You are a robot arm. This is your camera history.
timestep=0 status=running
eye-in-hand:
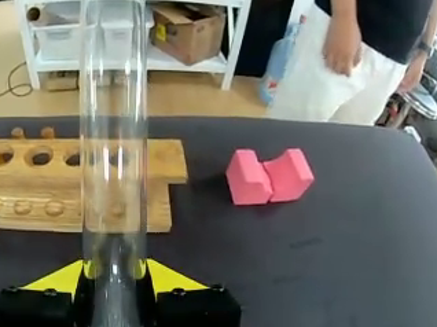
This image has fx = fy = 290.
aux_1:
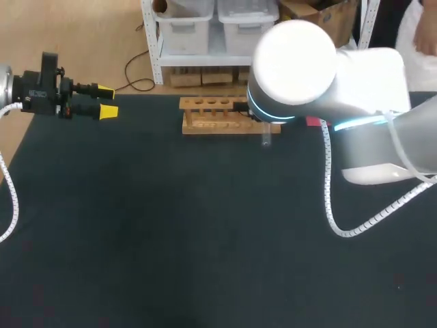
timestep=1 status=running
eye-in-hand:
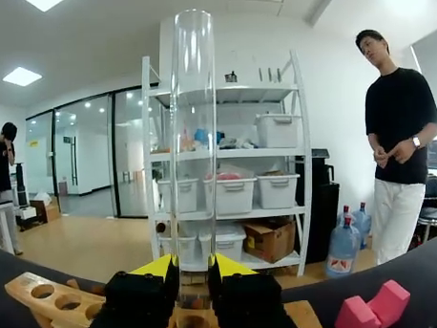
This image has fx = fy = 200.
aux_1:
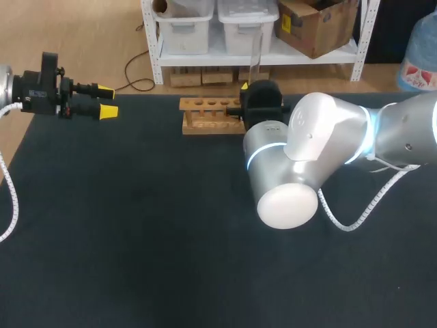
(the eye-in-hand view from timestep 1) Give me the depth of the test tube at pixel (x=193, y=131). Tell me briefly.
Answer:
About 9 centimetres.
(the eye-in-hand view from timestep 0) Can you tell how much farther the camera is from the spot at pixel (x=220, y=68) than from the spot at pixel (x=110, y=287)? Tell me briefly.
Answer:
157 centimetres behind.
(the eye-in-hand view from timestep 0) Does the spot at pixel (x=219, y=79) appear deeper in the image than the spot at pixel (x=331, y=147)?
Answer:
Yes
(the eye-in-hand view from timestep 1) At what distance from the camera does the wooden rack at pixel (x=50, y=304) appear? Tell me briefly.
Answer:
It's about 8 centimetres away.
